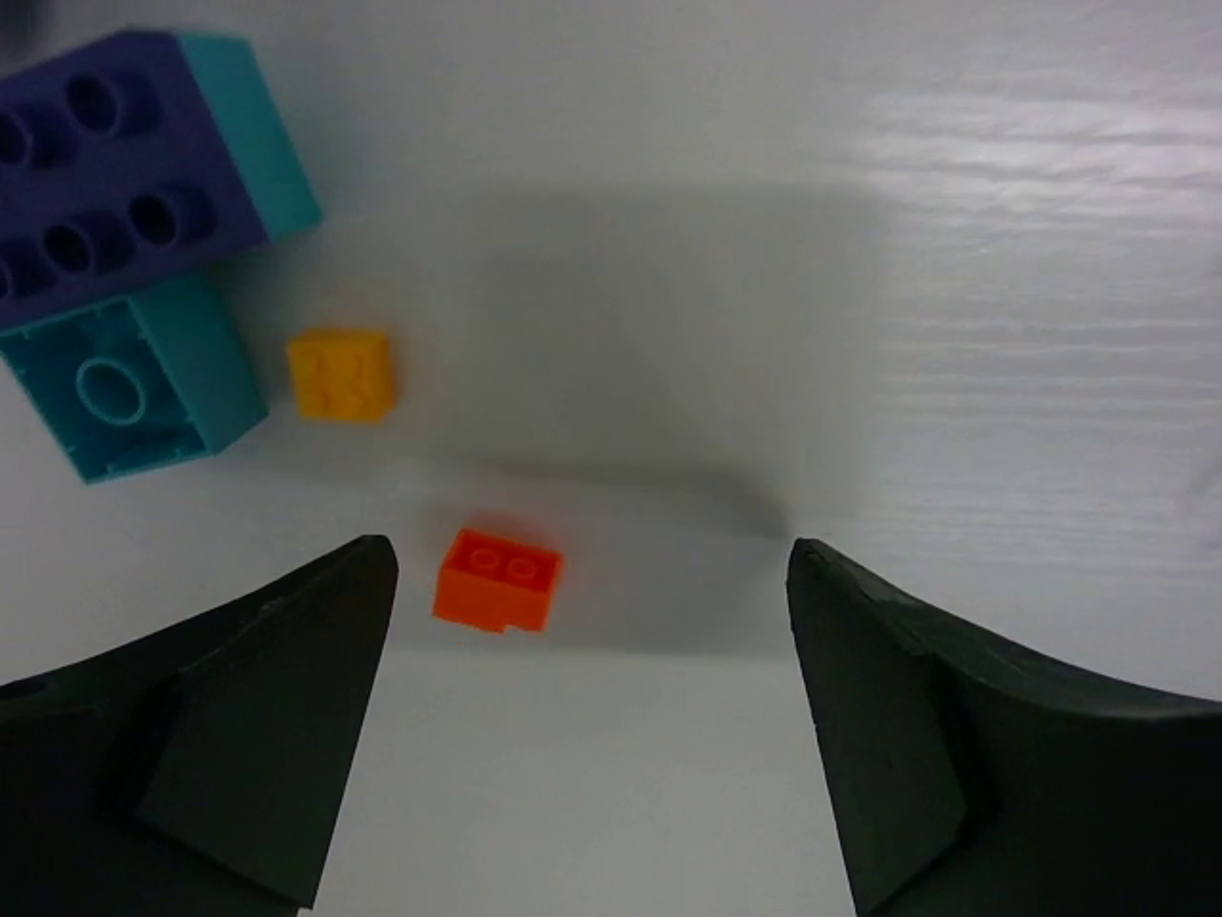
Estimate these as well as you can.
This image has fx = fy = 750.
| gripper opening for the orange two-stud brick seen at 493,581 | 2.4 centimeters |
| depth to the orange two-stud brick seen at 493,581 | 16.0 centimeters |
